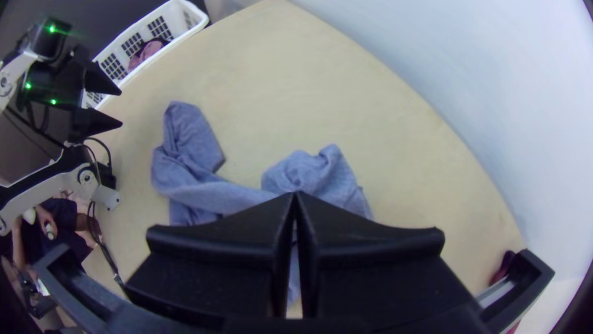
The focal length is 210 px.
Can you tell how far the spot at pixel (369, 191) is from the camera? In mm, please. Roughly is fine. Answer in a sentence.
The spot at pixel (369, 191) appears at a camera distance of 332 mm.

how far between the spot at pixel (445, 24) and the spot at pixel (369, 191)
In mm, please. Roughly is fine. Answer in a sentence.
The Euclidean distance from the spot at pixel (445, 24) to the spot at pixel (369, 191) measures 349 mm.

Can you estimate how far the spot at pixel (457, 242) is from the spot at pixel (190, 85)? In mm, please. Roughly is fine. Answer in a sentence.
The distance of the spot at pixel (190, 85) from the spot at pixel (457, 242) is about 648 mm.

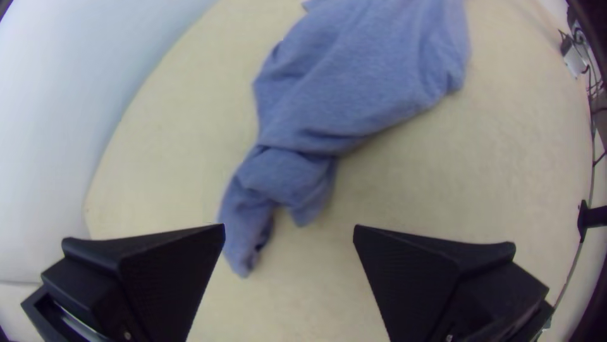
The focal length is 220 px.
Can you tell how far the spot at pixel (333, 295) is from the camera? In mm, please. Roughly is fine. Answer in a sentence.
The spot at pixel (333, 295) appears at a camera distance of 171 mm.

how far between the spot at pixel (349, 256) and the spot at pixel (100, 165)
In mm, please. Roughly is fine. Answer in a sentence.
The Euclidean distance from the spot at pixel (349, 256) to the spot at pixel (100, 165) measures 487 mm.

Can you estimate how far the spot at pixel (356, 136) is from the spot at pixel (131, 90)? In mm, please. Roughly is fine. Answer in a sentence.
The distance of the spot at pixel (131, 90) from the spot at pixel (356, 136) is about 434 mm.

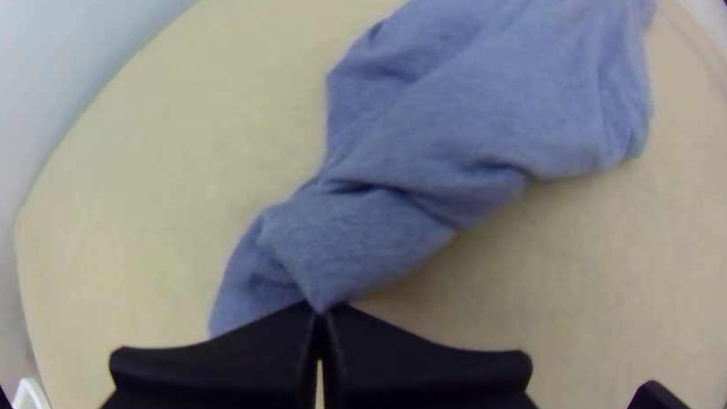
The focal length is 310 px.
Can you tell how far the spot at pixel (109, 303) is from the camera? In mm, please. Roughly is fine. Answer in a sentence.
The spot at pixel (109, 303) appears at a camera distance of 170 mm.

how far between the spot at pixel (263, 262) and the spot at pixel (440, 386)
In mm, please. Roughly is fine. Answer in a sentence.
The Euclidean distance from the spot at pixel (263, 262) to the spot at pixel (440, 386) measures 88 mm.

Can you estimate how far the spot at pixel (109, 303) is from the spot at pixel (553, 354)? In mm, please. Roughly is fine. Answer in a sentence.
The distance of the spot at pixel (553, 354) from the spot at pixel (109, 303) is about 307 mm.

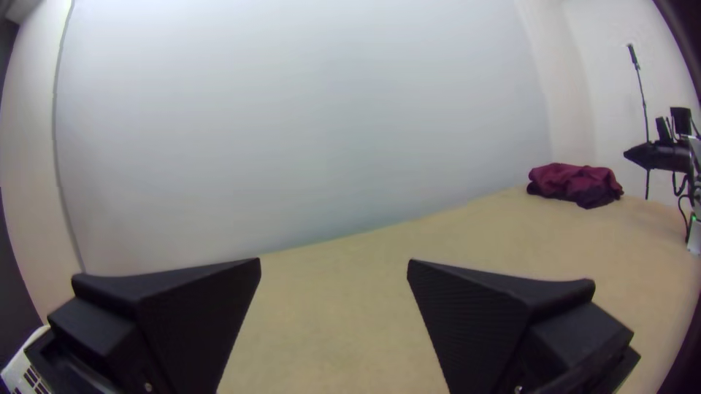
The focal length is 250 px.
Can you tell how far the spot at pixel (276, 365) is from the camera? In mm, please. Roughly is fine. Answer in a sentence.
The spot at pixel (276, 365) appears at a camera distance of 204 mm.

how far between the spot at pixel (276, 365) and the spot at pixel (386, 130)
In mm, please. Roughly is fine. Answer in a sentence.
The Euclidean distance from the spot at pixel (276, 365) to the spot at pixel (386, 130) measures 560 mm.

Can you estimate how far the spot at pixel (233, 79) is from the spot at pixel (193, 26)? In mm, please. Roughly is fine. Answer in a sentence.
The distance of the spot at pixel (193, 26) from the spot at pixel (233, 79) is about 181 mm.

